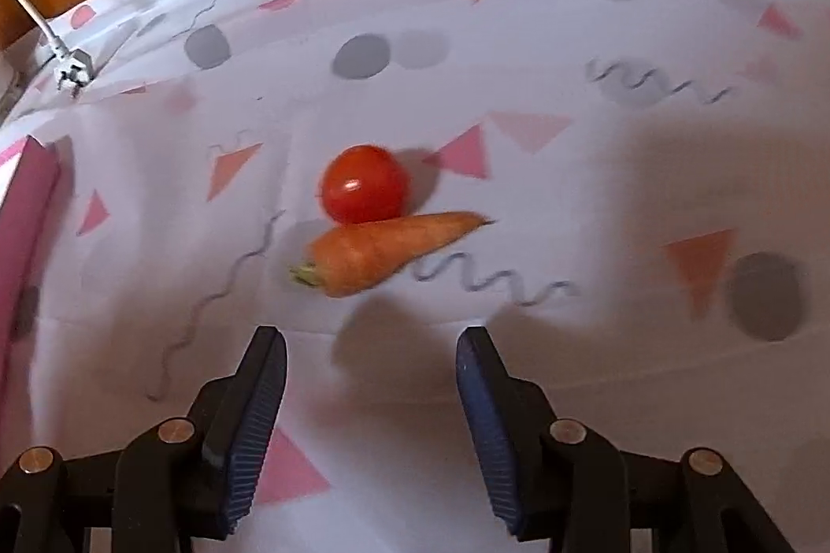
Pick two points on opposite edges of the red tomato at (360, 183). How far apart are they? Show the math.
Physical size ≈ 2.9 cm
Edges: (319, 188), (408, 178)
Size in pixels = √((408 - 319)² + (188 - 178)²) = 90 px
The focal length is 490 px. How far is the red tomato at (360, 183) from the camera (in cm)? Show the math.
Depth = focal length · physical size / size in pixels = 490 · 2.9 / 90 = 15.8 cm
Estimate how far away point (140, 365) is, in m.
0.157
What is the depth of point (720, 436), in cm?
9.0
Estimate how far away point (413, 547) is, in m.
0.099
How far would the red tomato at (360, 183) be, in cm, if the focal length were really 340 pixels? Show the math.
Depth = focal length · physical size / size in pixels = 340 · 2.9 / 90 = 11.0 cm
